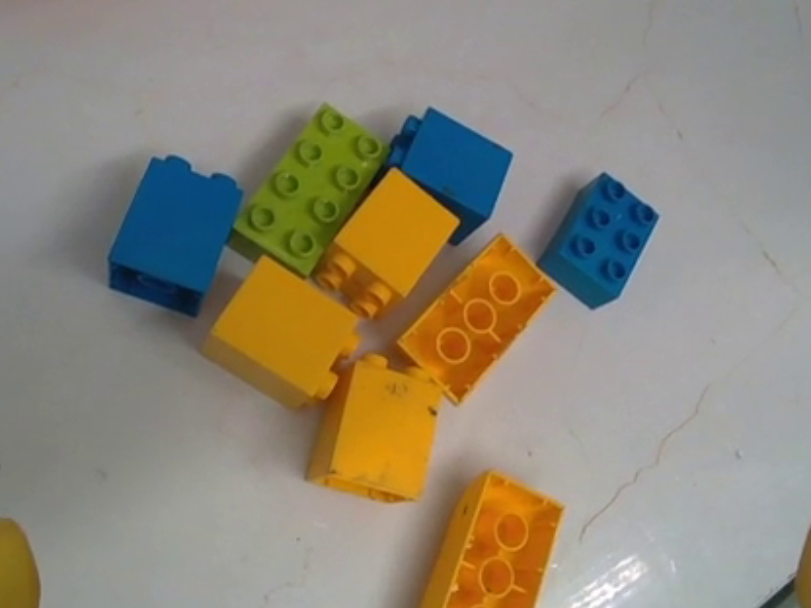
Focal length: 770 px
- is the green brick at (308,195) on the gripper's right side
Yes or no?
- no
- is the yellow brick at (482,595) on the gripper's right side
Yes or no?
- yes
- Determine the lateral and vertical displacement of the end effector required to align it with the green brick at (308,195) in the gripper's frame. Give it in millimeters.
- You'd move 37 millimeters to the left and 23 millimeters down.
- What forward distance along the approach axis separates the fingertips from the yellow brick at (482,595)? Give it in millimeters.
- Roughly 112 millimeters ahead of the tips.
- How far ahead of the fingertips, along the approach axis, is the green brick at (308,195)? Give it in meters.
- 0.192 meters in the pointing direction.
